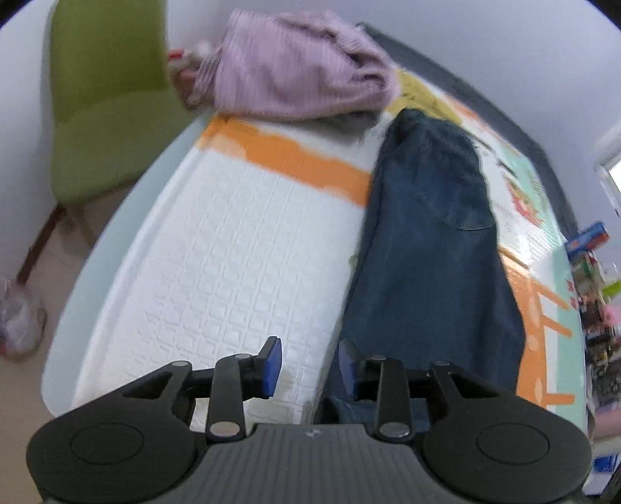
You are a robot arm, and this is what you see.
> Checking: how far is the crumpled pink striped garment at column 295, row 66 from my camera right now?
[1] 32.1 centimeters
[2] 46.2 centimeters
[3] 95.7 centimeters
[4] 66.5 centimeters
1
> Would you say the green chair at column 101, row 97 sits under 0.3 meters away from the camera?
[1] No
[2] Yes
1
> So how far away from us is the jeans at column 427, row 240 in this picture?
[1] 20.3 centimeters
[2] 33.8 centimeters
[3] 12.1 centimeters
2
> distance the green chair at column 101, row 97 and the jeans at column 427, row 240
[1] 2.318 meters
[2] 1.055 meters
2
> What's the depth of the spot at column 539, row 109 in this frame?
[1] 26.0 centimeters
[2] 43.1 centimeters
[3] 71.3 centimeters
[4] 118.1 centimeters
4
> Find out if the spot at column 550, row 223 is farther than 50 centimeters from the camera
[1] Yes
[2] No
1
